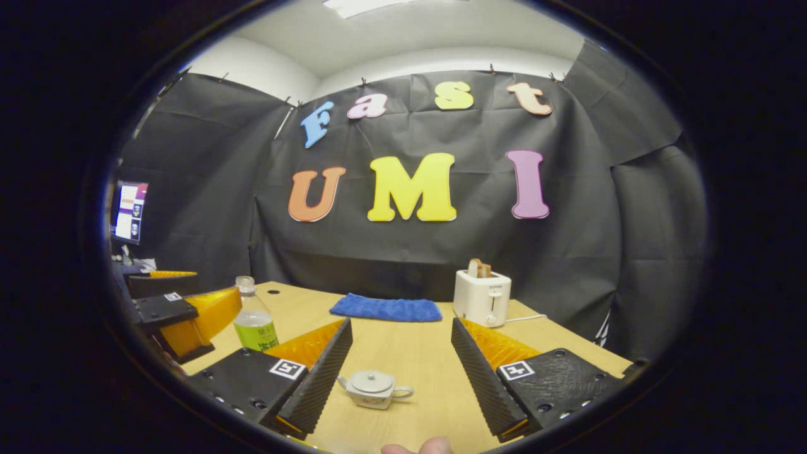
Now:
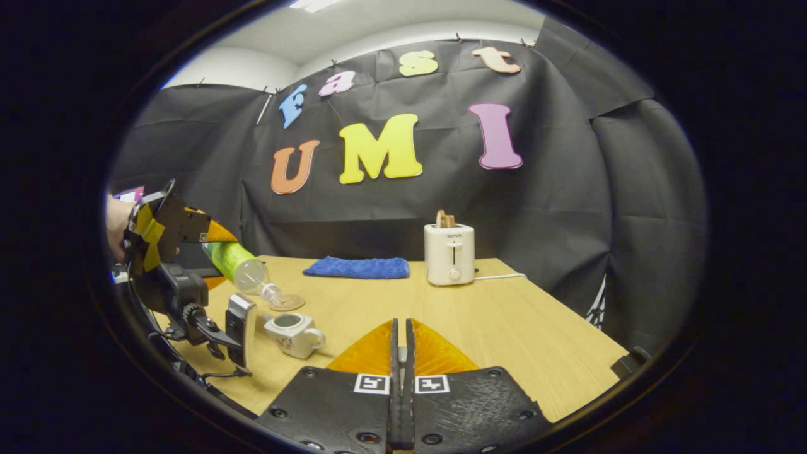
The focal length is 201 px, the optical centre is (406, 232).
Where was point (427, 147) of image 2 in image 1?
[462, 192]
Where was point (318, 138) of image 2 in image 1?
[345, 165]
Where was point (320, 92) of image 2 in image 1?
[349, 113]
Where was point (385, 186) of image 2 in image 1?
[416, 228]
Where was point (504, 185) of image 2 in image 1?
[530, 232]
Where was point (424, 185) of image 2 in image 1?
[456, 231]
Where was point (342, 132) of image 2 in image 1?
[373, 164]
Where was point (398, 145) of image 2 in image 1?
[433, 187]
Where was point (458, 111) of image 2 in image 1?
[493, 155]
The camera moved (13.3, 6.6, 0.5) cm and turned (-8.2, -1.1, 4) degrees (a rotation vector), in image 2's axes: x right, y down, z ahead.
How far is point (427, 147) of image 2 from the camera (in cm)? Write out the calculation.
Same point in image 1: (462, 192)
Lens distortion: too large to triangulate
Estimated depth ≈ 69.9 cm
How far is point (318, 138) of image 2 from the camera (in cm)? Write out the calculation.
Same point in image 1: (345, 165)
Lens distortion: too large to triangulate
Estimated depth ≈ 83.3 cm
